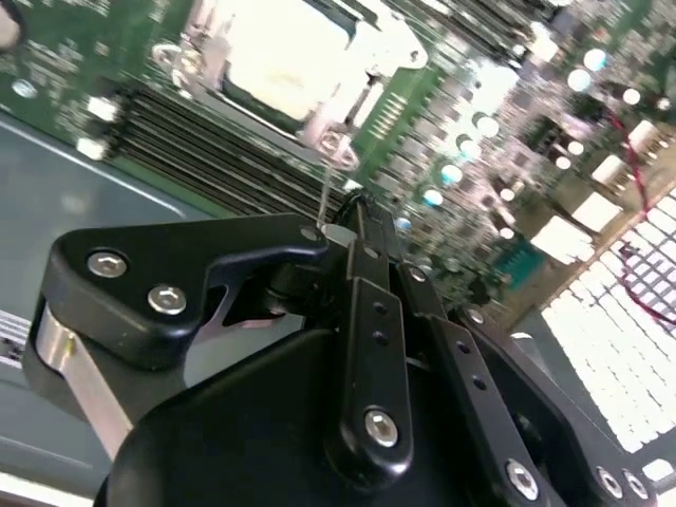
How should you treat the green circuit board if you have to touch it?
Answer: Gently, avoiding the small components
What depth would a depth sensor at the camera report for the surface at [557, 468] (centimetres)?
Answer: about 8.7cm
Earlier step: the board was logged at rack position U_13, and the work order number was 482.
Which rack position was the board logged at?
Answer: The board was logged at rack position U_13.
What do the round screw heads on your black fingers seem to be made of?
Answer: Shiny metal
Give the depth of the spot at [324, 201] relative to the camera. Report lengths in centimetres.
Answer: about 21.7cm
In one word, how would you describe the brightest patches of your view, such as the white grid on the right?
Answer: Overexposed
